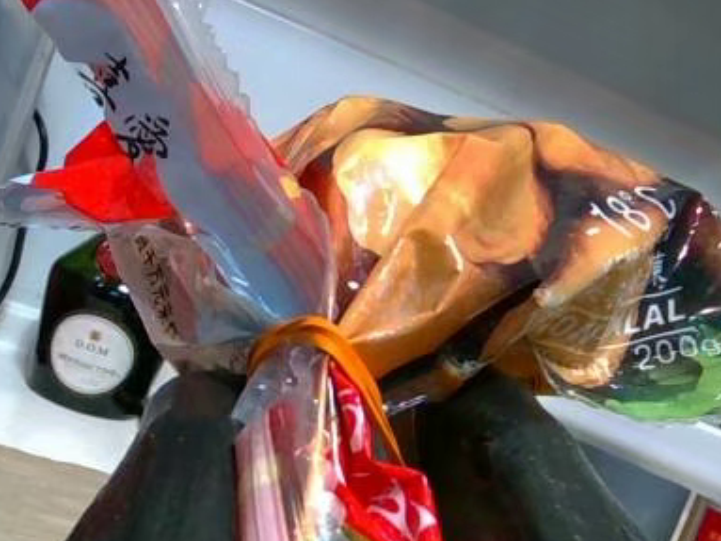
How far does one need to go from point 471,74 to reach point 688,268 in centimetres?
61.6

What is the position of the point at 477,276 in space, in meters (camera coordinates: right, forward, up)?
(0.012, 0.079, -0.001)

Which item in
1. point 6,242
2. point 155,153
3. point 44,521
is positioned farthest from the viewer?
point 6,242

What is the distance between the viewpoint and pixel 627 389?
0.302 feet

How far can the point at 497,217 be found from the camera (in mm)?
85

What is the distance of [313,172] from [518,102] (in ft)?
2.121

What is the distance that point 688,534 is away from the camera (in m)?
0.523

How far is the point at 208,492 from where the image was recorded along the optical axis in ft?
0.203

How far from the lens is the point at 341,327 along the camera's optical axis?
7.6cm

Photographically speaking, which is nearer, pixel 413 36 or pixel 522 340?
pixel 522 340

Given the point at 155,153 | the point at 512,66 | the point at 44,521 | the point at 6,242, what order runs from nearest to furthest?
the point at 155,153
the point at 44,521
the point at 6,242
the point at 512,66

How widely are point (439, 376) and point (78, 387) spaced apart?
17.40 inches

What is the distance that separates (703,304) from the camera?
92 mm

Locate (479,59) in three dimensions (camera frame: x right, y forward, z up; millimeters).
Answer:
(101, 684, 182)

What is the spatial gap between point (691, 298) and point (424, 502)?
0.045 metres

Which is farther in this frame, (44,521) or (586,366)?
(44,521)

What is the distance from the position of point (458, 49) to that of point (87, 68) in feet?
2.077

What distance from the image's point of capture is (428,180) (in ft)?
0.289

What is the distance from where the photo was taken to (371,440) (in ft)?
0.225

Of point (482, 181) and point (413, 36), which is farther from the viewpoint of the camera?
point (413, 36)

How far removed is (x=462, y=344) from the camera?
0.082 meters

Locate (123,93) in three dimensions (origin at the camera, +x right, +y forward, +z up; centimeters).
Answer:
(-2.4, 7.5, 1.8)
